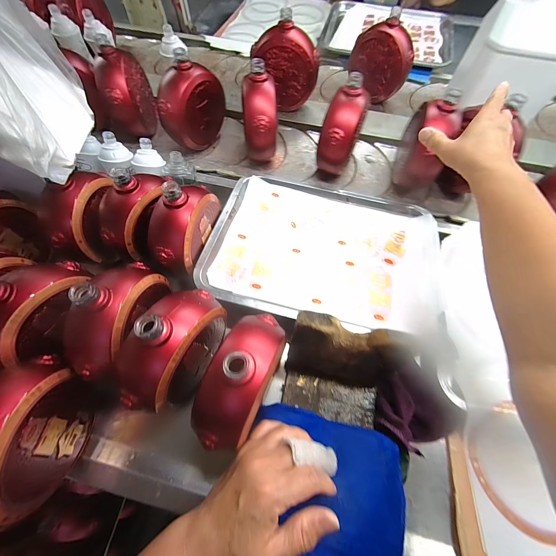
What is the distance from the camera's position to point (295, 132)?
1.850ft

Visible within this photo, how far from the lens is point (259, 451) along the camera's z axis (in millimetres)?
233

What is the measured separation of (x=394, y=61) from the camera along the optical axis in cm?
53.9

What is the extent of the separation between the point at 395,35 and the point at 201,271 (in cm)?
63.2

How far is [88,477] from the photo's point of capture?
0.302 m

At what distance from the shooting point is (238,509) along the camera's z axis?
0.201 metres

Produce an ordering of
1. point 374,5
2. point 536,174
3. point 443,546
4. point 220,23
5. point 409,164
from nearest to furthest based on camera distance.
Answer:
point 443,546 < point 409,164 < point 536,174 < point 374,5 < point 220,23

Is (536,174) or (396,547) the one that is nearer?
(396,547)

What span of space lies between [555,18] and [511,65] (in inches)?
2.43

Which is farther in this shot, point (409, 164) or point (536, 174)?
point (536, 174)

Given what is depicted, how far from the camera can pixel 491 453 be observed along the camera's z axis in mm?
317

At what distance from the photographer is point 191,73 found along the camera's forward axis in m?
0.439

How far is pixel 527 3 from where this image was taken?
1.176 ft

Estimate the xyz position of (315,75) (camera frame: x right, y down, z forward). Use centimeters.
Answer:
(7.8, -41.8, 51.1)

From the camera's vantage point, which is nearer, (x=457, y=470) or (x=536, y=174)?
(x=457, y=470)

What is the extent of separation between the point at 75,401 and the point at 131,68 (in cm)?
56.5

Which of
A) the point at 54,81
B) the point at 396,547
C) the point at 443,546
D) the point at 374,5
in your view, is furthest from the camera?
the point at 374,5

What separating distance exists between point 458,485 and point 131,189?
0.555 m

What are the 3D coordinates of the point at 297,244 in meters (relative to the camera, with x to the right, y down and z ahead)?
(0.032, -0.055, 0.405)

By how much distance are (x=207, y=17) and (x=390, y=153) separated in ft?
3.043

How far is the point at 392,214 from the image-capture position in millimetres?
434

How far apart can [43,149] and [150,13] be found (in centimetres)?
84.9

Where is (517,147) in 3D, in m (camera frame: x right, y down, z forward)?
(0.382, -0.209, 0.396)
